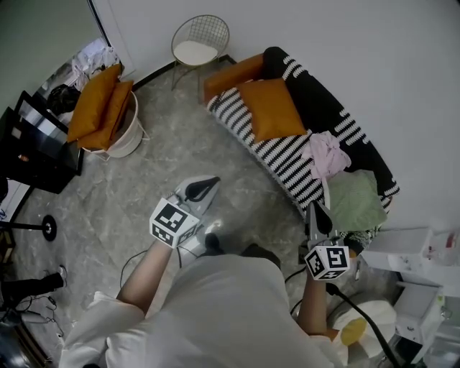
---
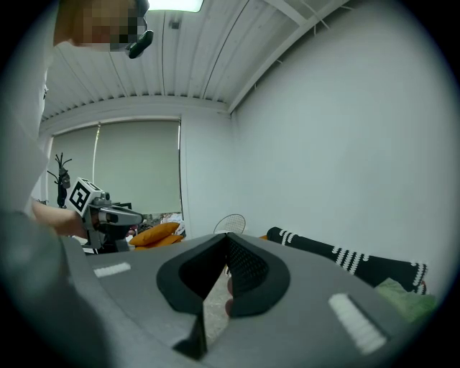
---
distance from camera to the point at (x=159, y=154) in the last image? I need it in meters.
Roughly 1.61 m.
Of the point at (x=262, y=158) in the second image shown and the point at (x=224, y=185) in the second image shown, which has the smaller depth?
The point at (x=262, y=158) in the second image shown is nearer the lens.
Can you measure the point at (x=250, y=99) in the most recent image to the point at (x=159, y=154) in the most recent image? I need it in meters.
Around 1.72 m, point to point.
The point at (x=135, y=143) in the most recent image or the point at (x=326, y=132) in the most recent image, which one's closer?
The nearer one is the point at (x=326, y=132) in the most recent image.
